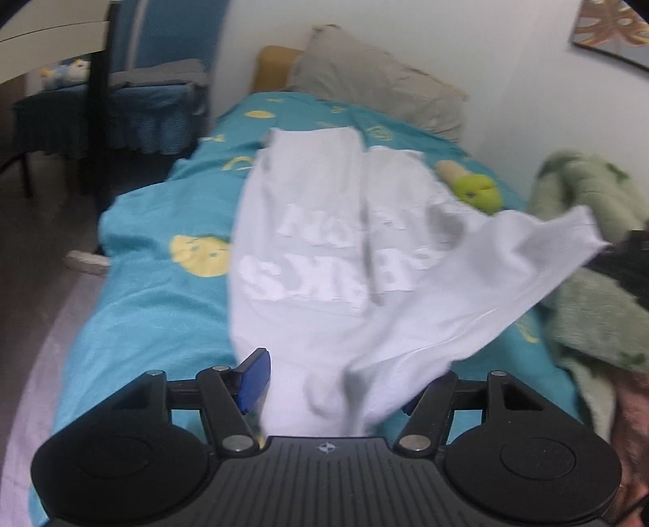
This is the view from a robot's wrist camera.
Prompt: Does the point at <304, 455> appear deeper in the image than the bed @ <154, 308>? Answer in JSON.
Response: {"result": false}

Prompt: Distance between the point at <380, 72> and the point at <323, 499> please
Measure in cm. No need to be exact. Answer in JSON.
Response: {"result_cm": 118}

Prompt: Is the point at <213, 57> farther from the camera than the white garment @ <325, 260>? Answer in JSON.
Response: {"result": true}

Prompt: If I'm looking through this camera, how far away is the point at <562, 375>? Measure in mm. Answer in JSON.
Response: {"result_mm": 310}

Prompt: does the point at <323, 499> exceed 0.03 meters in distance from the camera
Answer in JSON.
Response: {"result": true}

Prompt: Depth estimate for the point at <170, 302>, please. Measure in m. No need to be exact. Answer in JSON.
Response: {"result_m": 0.22}

